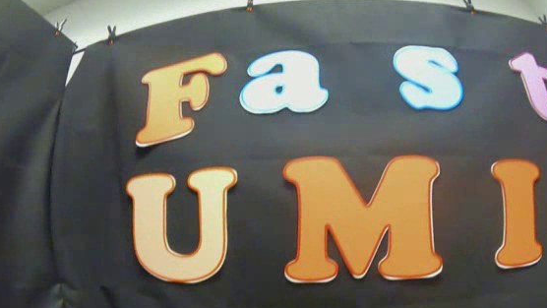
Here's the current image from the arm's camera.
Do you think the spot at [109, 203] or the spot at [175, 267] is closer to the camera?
the spot at [175, 267]
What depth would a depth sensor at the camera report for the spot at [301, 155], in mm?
678 mm
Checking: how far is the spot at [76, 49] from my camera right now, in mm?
1072 mm
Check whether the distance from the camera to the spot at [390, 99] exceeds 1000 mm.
nope
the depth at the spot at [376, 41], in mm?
777 mm
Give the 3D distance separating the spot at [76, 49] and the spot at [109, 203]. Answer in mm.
852 mm
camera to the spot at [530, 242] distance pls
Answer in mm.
493 mm
